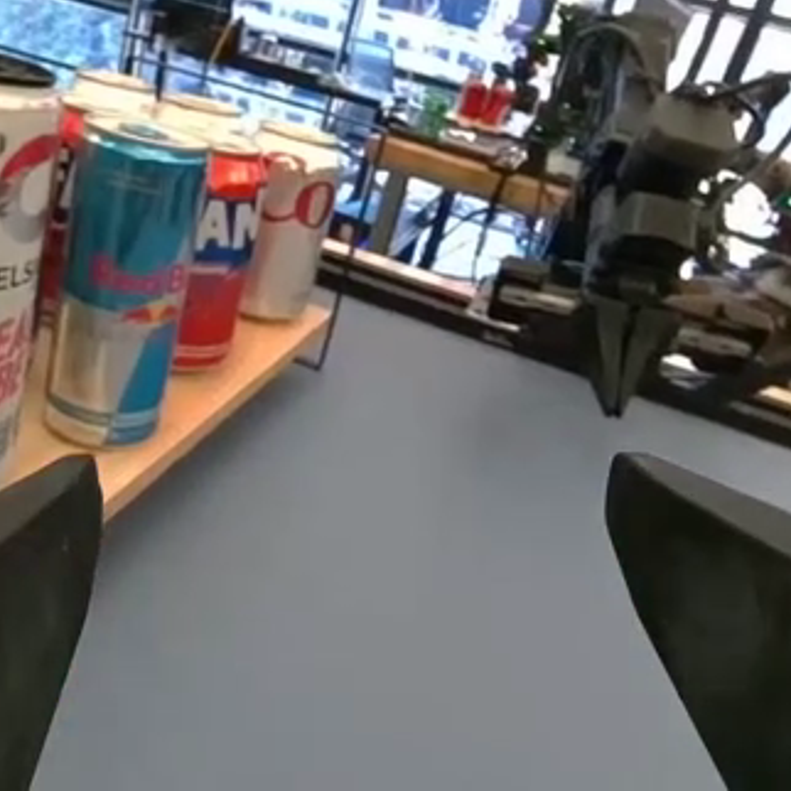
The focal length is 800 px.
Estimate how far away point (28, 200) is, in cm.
23.1
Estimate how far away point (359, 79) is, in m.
3.954
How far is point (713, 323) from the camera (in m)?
0.569
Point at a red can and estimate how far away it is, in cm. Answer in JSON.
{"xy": [234, 185], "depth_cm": 39.5}
